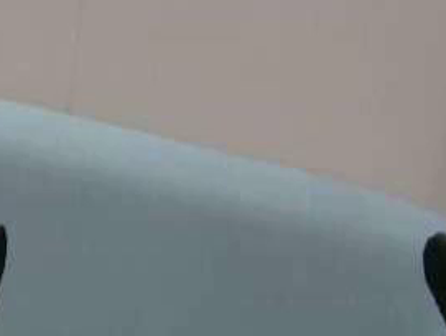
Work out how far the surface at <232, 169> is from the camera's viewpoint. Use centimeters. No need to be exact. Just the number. 67
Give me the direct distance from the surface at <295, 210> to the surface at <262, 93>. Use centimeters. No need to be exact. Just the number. 15
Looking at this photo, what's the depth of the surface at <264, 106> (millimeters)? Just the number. 770
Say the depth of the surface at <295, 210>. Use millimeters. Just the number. 681
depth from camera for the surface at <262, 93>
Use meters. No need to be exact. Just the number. 0.77
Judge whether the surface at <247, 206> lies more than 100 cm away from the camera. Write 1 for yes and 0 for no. 0
